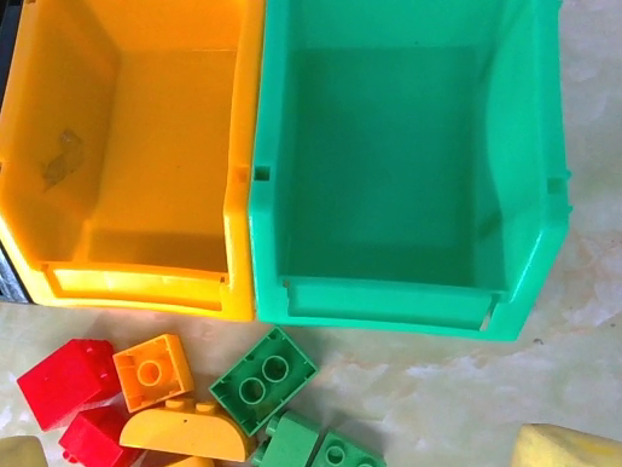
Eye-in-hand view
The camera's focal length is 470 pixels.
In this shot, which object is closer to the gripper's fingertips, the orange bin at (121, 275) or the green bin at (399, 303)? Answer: The green bin
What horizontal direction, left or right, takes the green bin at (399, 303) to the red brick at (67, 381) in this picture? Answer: Left
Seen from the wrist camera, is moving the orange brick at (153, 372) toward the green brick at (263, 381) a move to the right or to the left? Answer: Right
